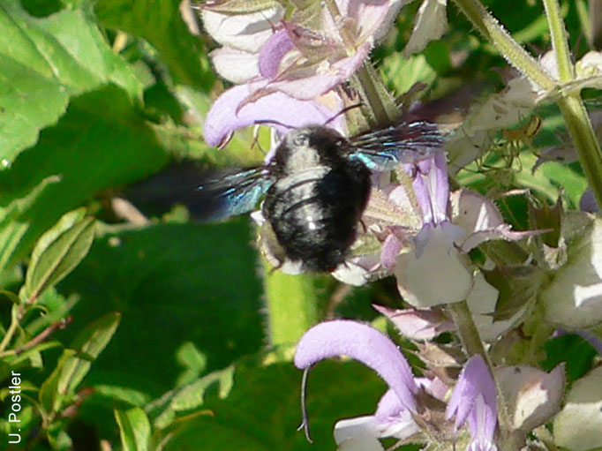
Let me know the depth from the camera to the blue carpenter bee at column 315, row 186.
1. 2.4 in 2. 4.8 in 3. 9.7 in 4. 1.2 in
3
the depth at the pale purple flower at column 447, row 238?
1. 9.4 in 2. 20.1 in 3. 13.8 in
1
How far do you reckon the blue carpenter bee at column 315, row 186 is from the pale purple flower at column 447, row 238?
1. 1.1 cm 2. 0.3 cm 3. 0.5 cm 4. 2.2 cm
4
